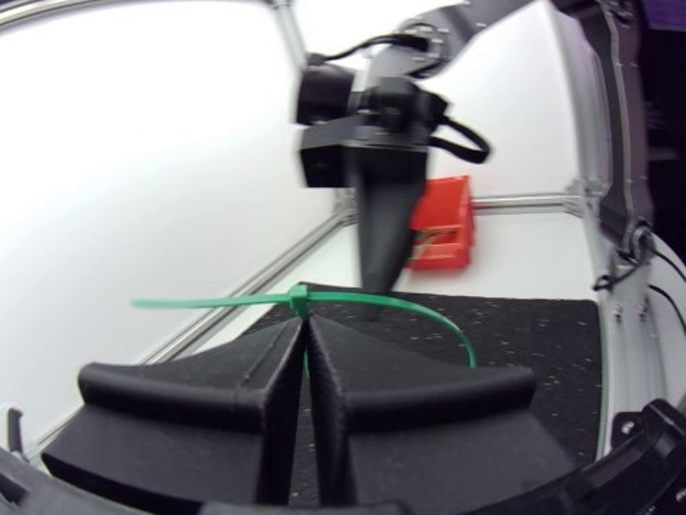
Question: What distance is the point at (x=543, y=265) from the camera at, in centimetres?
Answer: 51.5 cm

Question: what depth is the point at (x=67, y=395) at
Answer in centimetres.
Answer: 39.6 cm

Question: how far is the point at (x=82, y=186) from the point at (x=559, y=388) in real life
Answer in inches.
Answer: 30.3 in

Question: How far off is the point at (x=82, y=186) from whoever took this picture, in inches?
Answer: 16.7 in

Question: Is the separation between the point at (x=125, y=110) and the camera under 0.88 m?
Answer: Yes

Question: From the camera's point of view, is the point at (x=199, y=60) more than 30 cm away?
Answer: Yes

